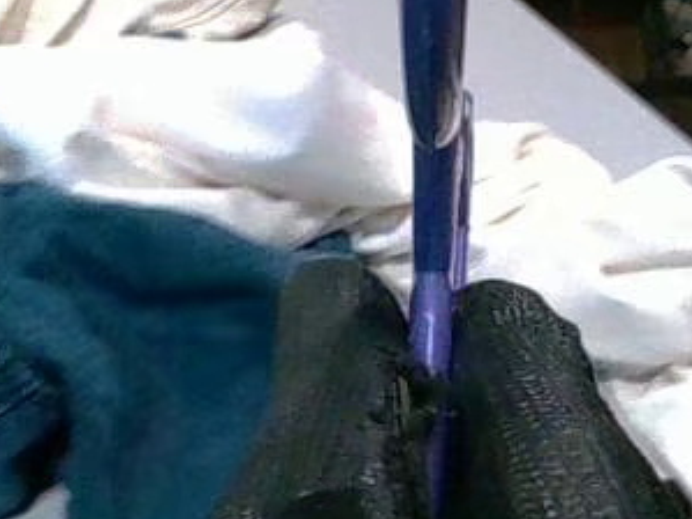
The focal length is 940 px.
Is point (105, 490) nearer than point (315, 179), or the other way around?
point (105, 490)

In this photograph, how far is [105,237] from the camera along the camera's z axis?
26.8cm

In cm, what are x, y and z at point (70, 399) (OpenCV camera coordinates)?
(-7.5, 3.8, 25.6)

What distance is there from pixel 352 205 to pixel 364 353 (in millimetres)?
289

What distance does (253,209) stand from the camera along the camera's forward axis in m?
0.340

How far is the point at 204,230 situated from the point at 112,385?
50 mm

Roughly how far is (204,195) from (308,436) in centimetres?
26.8

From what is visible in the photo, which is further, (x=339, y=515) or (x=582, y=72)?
(x=582, y=72)

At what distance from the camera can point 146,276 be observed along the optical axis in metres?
0.268

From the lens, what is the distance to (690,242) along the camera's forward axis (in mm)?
330

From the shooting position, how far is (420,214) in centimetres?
8.4

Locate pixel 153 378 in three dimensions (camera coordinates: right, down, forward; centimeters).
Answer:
(-5.5, 3.4, 26.8)

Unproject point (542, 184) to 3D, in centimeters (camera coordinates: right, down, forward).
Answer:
(8.4, -3.2, 40.0)

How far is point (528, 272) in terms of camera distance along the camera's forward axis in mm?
344

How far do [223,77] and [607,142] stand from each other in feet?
0.820

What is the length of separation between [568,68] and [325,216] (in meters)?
0.301

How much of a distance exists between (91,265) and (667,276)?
0.196 m

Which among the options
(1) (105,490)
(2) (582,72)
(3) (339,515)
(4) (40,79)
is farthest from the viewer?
(2) (582,72)

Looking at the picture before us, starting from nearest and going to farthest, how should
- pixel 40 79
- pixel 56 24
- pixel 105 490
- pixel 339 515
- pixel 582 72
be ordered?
pixel 339 515 → pixel 105 490 → pixel 40 79 → pixel 56 24 → pixel 582 72

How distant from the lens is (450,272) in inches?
3.45

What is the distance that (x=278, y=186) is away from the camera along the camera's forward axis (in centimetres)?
34.3

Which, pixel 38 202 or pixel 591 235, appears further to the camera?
pixel 591 235

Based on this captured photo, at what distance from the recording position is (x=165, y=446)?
0.262 meters
